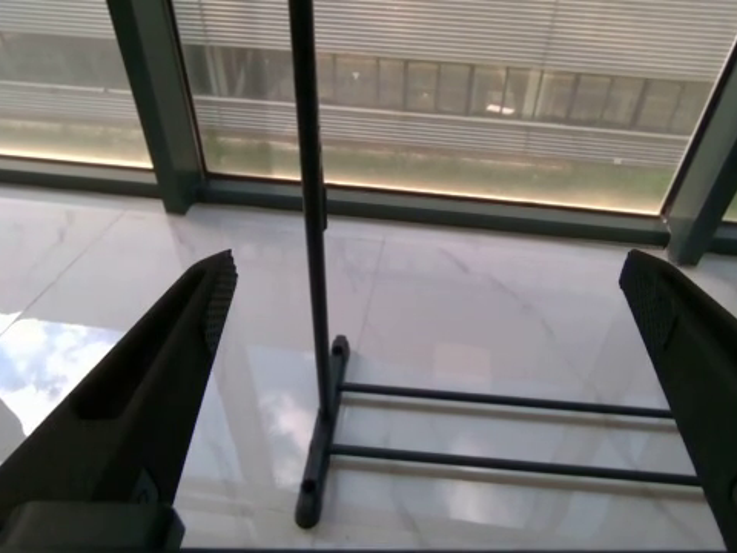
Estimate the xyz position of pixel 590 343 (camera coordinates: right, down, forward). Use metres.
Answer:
(0.520, 0.157, 1.159)

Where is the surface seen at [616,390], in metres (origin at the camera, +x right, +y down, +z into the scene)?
(0.533, 0.247, 1.058)

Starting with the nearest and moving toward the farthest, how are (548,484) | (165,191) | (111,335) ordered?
(548,484) < (111,335) < (165,191)

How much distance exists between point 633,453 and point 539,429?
178 mm

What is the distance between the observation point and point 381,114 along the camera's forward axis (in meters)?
1.416

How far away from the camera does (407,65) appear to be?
4.327 ft

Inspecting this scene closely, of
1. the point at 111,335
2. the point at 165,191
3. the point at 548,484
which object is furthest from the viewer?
the point at 165,191

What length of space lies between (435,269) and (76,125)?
1186 millimetres

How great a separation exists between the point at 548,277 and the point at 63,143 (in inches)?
60.61

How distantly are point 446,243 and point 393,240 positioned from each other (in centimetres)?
15.2

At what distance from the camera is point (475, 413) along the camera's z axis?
39.82 inches

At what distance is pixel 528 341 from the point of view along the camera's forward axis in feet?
3.808

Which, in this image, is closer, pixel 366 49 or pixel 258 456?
pixel 258 456

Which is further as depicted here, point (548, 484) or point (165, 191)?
point (165, 191)

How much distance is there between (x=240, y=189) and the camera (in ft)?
5.134

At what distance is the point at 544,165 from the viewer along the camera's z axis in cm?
144.8

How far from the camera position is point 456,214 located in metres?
1.493

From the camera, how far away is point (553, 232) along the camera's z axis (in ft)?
4.852

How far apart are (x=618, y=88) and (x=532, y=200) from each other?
382mm

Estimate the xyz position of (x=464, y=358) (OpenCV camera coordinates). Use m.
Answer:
(0.215, 0.185, 1.122)

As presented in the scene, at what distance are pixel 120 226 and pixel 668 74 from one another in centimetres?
155.5

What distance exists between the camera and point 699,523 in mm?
842

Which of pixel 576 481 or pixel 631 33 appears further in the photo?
pixel 631 33
